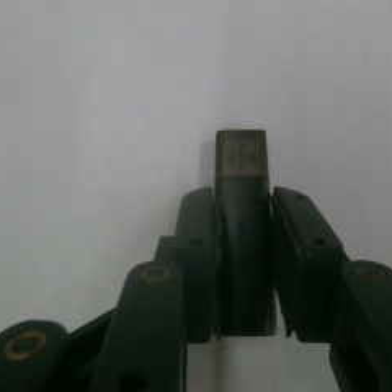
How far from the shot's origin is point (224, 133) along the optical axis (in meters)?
0.109

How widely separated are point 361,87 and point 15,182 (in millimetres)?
125

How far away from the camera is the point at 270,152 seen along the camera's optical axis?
12.1 cm

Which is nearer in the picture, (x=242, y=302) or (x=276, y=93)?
(x=242, y=302)

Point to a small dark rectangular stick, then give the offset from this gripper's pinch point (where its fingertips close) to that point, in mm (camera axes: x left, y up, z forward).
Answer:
[241, 245], offset (2, -5, -22)

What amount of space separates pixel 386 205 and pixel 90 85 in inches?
4.31

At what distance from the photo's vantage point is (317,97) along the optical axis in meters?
0.126

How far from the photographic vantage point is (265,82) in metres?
0.127

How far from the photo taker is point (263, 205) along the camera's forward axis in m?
0.093

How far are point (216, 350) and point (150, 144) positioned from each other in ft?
0.223

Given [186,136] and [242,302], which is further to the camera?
[186,136]

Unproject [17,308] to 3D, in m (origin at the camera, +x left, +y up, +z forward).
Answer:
(0.053, -0.033, 0.107)

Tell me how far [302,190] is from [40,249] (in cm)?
8.6

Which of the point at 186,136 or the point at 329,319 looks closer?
the point at 329,319

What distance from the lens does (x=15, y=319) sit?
10.6cm

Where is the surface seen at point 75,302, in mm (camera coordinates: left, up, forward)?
(36, -32, 108)

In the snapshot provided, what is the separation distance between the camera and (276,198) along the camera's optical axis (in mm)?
92

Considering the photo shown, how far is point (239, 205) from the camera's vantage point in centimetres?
9.4
